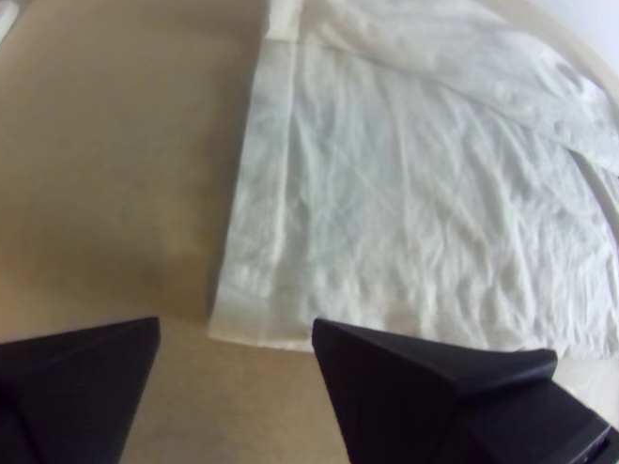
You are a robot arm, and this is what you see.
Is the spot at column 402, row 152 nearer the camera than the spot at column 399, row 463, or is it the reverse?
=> The spot at column 399, row 463
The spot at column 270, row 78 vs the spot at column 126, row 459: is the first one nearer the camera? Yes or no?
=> No
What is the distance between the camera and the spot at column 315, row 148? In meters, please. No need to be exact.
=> Approximately 0.16 metres
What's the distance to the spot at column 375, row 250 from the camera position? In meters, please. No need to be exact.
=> Approximately 0.15 metres
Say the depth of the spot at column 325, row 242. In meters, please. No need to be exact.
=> Approximately 0.14 metres
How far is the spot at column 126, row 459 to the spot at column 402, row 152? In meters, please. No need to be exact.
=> Approximately 0.20 metres
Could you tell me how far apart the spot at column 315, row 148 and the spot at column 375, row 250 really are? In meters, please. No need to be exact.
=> Approximately 0.06 metres
